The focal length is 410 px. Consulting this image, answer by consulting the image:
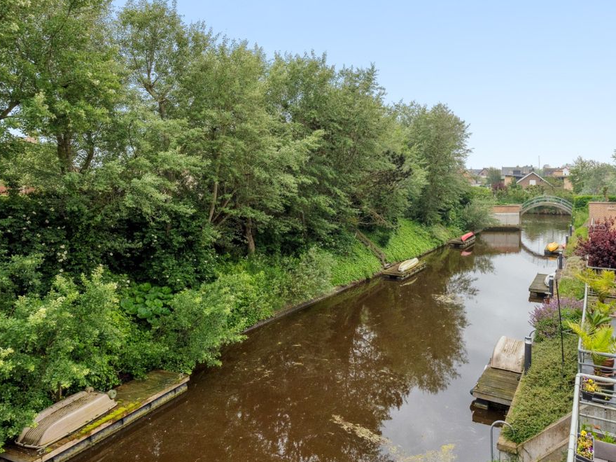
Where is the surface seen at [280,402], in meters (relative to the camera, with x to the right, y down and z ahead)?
(-0.63, 4.26, 10.49)

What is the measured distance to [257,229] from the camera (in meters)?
18.0

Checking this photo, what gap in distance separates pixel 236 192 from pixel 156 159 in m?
4.27

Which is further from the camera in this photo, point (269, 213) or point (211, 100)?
point (269, 213)

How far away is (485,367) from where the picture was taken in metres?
11.1

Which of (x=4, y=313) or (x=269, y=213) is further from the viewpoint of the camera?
(x=269, y=213)

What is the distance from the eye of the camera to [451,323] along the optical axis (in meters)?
16.1

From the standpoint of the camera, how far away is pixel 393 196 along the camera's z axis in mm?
25353

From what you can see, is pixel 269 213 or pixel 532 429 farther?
pixel 269 213

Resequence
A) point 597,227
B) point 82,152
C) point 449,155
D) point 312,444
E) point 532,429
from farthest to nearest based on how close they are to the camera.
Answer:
point 449,155
point 597,227
point 82,152
point 312,444
point 532,429

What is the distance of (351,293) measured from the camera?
20.5 metres

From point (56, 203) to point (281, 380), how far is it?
7602mm

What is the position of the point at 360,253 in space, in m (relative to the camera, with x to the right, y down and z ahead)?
(3.21, 1.29, 24.42)

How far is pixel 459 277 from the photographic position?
23976mm

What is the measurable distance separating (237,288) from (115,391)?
4.98 m

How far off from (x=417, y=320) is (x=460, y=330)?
1740 millimetres

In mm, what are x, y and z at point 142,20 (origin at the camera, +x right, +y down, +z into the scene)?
(-5122, -6615, 13206)

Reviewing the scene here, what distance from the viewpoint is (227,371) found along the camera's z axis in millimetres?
12159

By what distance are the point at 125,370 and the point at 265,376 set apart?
3.58m

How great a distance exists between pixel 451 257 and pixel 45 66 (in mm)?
27192

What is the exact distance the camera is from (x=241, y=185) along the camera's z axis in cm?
1530

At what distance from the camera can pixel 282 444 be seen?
886cm

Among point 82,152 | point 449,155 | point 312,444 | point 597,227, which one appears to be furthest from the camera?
point 449,155
